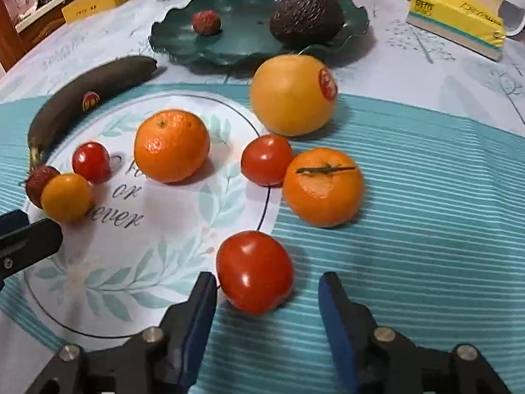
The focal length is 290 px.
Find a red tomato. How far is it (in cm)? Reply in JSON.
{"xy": [254, 272], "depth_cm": 11.2}
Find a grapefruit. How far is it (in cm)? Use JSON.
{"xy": [293, 96], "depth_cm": 15.3}
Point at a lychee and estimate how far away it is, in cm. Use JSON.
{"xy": [206, 21], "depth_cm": 26.3}
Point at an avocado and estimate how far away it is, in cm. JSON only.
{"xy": [306, 15], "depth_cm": 21.0}
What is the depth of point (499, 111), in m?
0.197
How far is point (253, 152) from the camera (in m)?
0.152
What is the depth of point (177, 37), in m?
0.275
